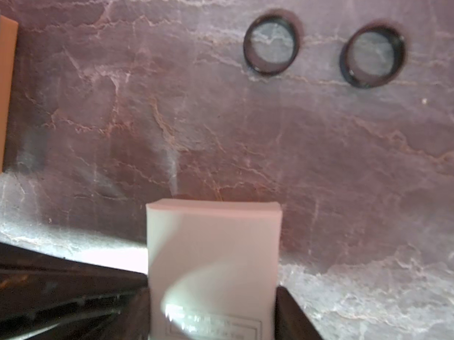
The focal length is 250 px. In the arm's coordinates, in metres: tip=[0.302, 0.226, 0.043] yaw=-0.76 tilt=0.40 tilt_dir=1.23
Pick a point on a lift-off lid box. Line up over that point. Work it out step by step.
Lift-off lid box: pixel (214, 238)
Spot straight below the gripper: (208, 304)
Error right in the image ≈ 0.003 m
Error up in the image ≈ 0.026 m
Image right, in the arm's axes = (cos(yaw), sin(yaw)) = (cos(-0.76), sin(-0.76)) = (0.725, -0.689)
Image up, in the arm's axes = (-sin(yaw), cos(yaw)) = (0.689, 0.725)
Move = error right × image right + error up × image up = 0.003 × (0.725, -0.689) + 0.026 × (0.689, 0.725) = (0.020, 0.017) m
Goal = tip + move = (0.302, 0.226) + (0.020, 0.017) = (0.322, 0.243) m
Distance to move = √(0.020² + 0.017²) = 0.026 m
Lined up already (within 0.02 m)? 0.026 ≥ 0.02, so no
